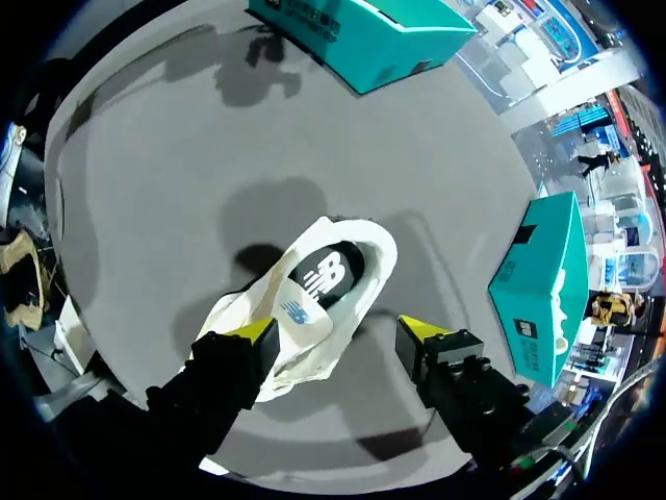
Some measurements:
The estimated depth of the surface at (366, 76) from the camera is 0.253 m.
Seen from the camera, the surface at (399, 372) lies at a depth of 0.283 m.
Looking through the camera, the surface at (470, 188) is about 0.333 m away.
Looking at the surface at (315, 388) and the surface at (430, 69), the camera sits closer to the surface at (315, 388).
